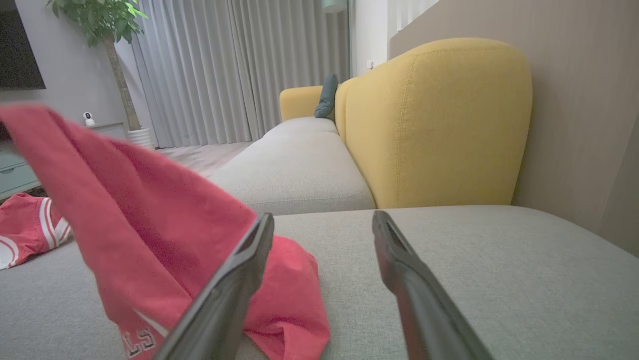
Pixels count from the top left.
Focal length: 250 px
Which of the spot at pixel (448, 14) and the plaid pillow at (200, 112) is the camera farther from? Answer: I can't answer that: there isn't a plaid pillow in the photo.
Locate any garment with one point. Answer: (150, 209)
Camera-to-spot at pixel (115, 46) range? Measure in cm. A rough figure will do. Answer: 281 cm
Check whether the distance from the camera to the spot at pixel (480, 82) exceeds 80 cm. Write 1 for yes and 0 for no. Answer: 0
